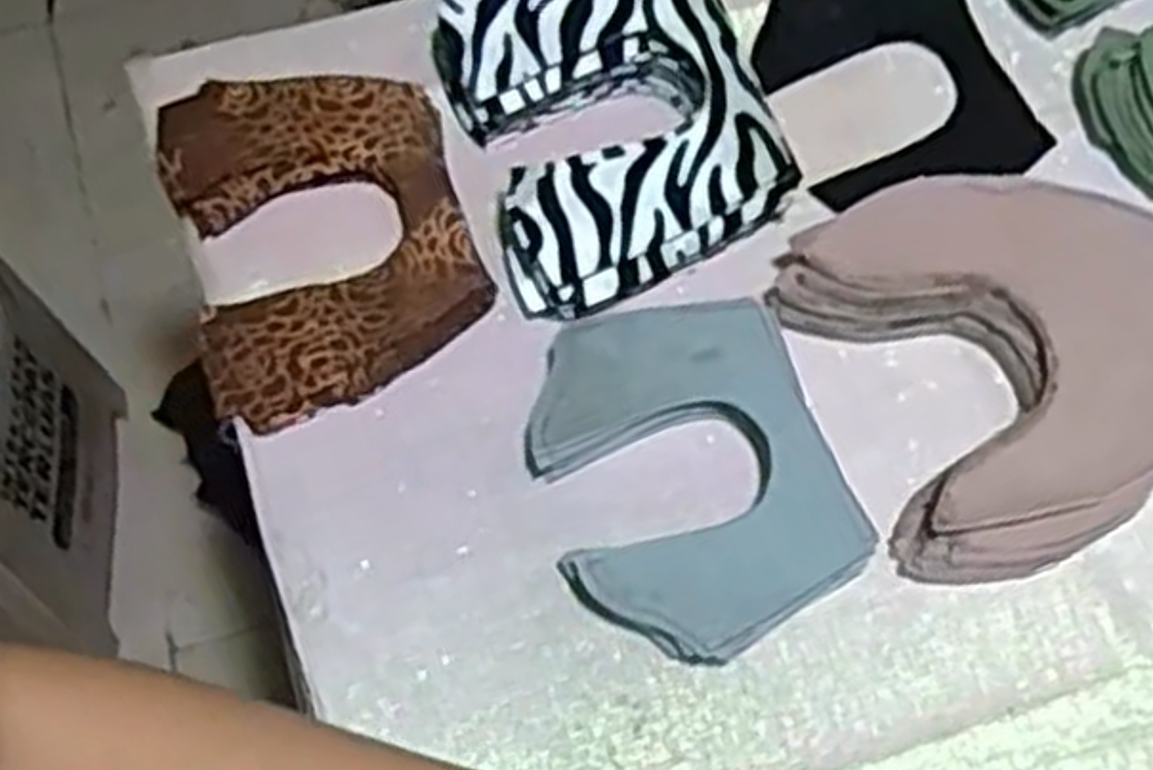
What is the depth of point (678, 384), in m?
0.57
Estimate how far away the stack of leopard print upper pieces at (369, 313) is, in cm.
64.6
